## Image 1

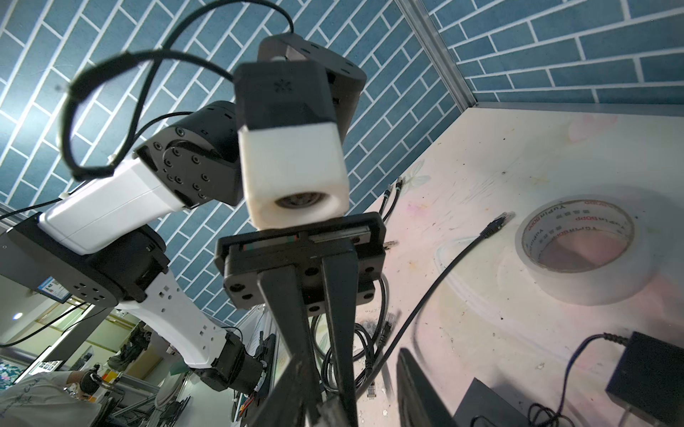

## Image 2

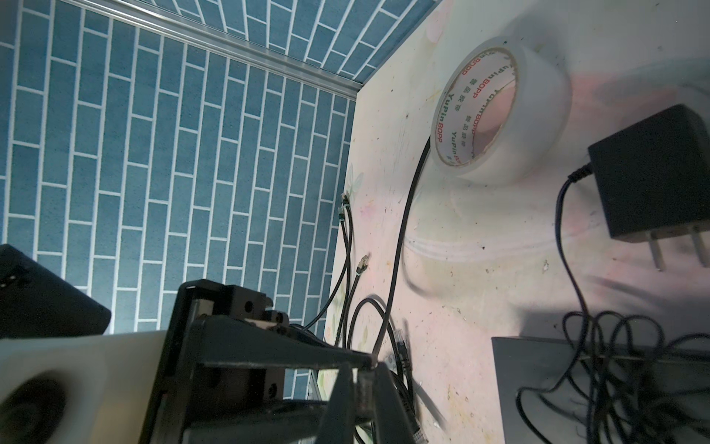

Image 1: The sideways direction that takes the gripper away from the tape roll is left.
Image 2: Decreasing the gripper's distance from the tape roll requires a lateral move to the right.
